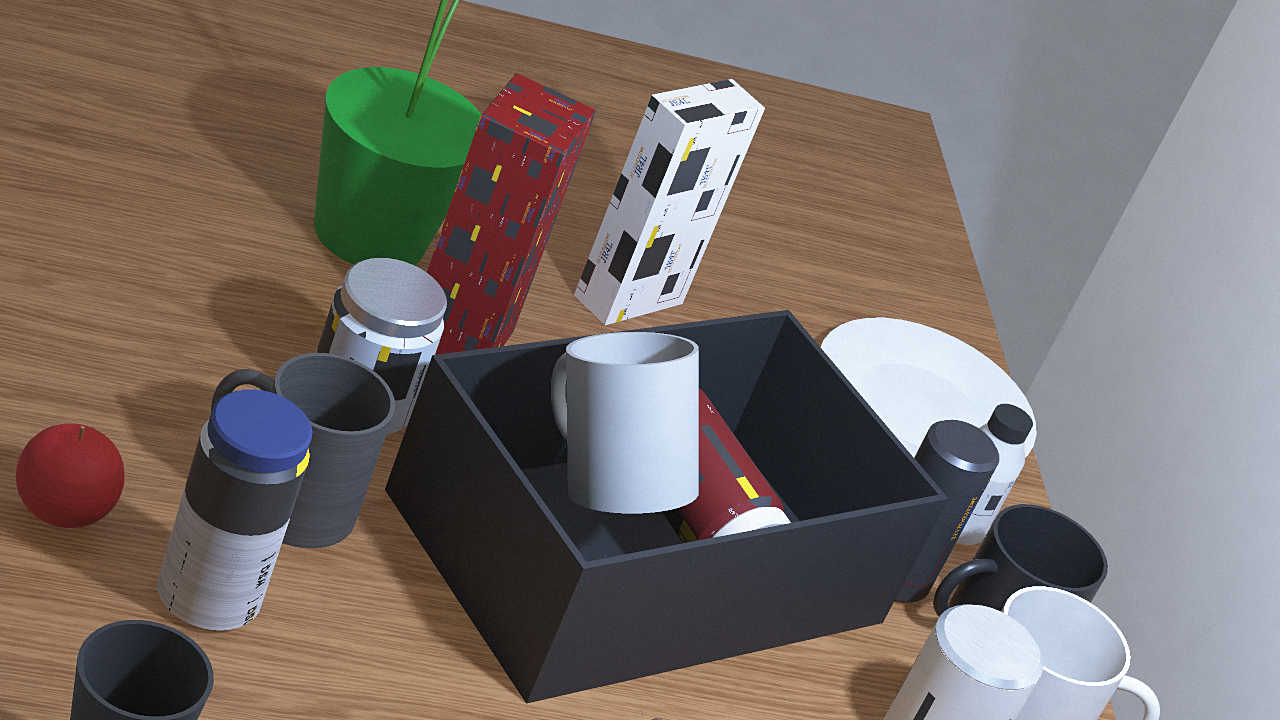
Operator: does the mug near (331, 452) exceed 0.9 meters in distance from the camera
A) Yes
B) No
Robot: A)
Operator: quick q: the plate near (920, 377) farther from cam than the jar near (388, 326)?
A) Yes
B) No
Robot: A)
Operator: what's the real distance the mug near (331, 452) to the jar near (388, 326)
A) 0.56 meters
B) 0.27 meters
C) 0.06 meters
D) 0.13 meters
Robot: D)
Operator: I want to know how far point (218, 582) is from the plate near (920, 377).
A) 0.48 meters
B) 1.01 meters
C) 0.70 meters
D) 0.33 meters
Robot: C)
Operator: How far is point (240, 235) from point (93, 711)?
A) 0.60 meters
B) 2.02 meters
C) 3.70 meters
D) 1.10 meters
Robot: A)
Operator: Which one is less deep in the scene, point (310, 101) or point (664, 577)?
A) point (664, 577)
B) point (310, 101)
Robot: A)
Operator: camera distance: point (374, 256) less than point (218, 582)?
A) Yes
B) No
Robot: B)
